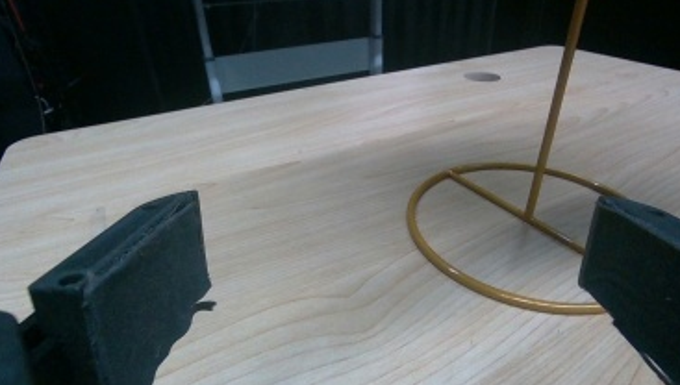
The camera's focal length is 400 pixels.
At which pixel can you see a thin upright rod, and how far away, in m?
<556, 93>, 0.22 m
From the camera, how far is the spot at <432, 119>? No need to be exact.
0.43 m
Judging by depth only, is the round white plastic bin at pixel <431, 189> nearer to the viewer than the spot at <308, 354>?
I can't see the round white plastic bin here.
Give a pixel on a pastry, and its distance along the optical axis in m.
I don't see any pastry in this image.
